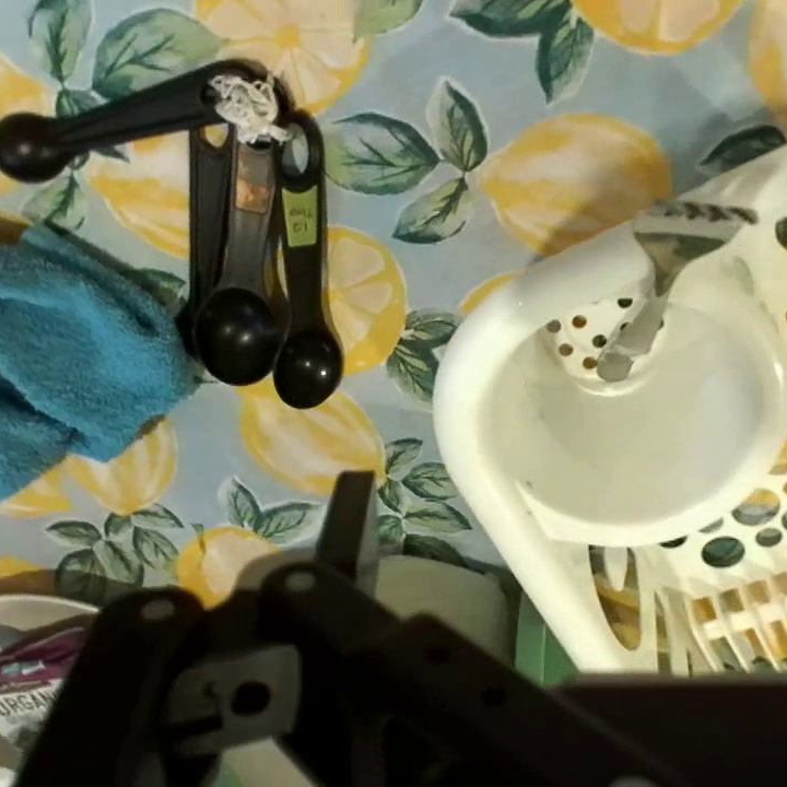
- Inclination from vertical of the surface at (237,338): 82°
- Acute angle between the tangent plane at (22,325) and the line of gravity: 43°
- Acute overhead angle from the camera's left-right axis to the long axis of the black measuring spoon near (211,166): 82°
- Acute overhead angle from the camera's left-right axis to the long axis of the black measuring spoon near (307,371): 88°
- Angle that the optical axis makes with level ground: 61°
